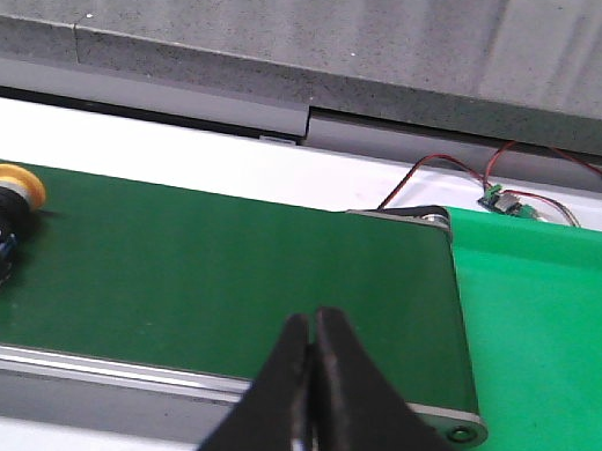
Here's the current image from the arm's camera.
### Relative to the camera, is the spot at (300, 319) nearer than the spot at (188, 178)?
Yes

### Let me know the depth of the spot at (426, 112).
Around 21.2 in.

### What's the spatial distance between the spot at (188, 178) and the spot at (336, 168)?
Around 5.8 in, point to point.

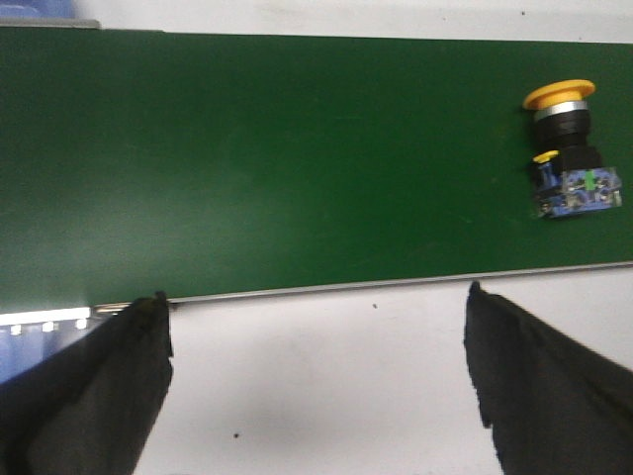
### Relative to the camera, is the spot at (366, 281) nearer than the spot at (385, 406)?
Yes

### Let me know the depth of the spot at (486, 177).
Around 11.6 in.

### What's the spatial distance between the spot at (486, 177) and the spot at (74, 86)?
Around 9.3 in, point to point.

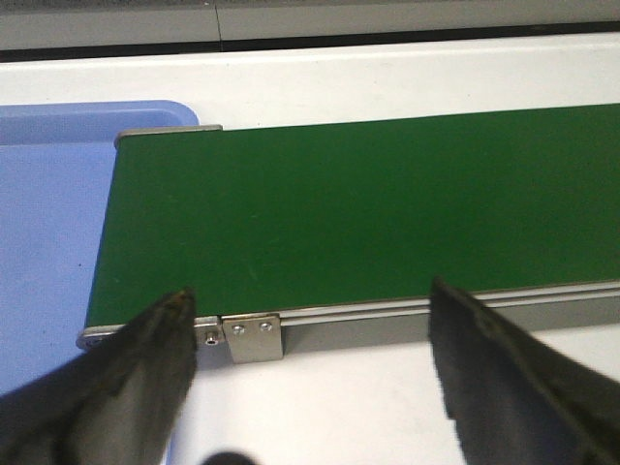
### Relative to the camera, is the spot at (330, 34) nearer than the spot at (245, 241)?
No

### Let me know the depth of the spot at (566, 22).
Around 21.6 in.

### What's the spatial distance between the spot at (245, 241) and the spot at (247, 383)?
Around 3.7 in, point to point.

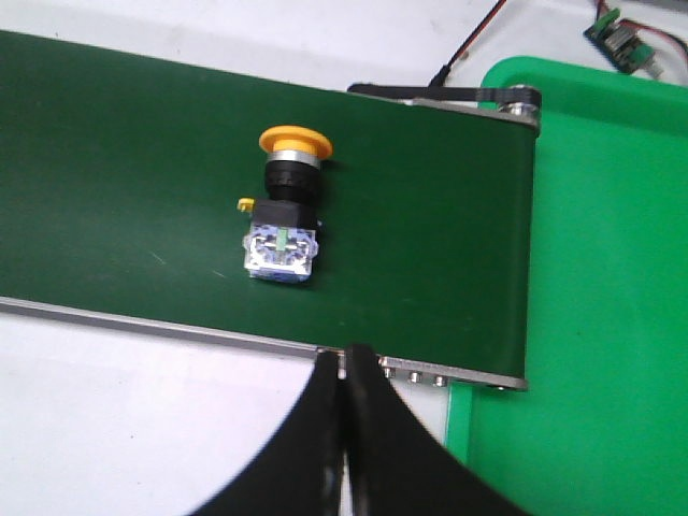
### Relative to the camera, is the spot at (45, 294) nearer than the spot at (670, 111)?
Yes

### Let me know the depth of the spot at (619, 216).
Around 14.9 in.

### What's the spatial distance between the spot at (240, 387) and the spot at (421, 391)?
Around 4.5 in, point to point.

